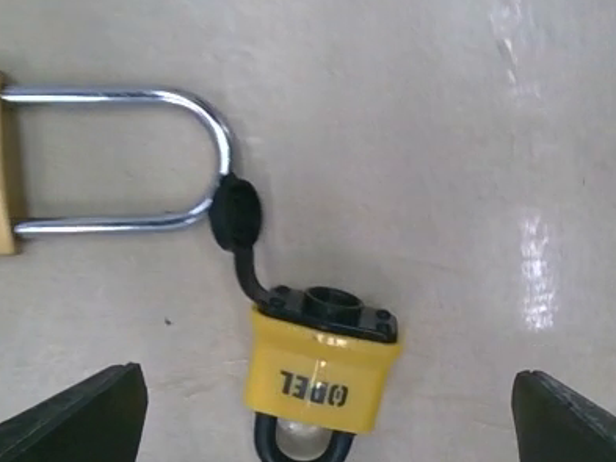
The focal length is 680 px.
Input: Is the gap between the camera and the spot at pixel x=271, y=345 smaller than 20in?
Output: Yep
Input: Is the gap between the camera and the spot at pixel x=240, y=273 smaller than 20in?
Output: Yep
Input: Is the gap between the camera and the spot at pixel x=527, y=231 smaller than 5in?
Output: Nope
